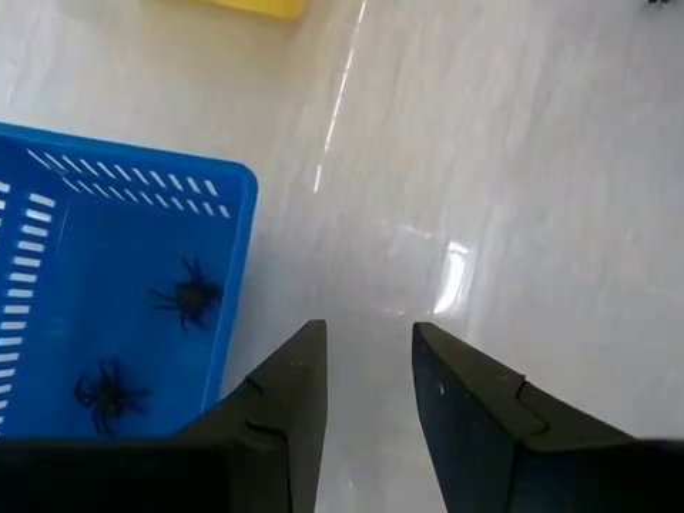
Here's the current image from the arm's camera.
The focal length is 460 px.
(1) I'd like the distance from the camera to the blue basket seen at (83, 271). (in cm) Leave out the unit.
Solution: 21.1
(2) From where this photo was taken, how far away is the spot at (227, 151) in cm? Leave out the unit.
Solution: 22.1
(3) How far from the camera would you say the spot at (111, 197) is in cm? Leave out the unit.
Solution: 20.8
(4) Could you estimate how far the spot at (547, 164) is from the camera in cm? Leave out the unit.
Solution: 22.1
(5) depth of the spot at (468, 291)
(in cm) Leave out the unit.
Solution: 21.5
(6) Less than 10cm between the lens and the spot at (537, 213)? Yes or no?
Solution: No.
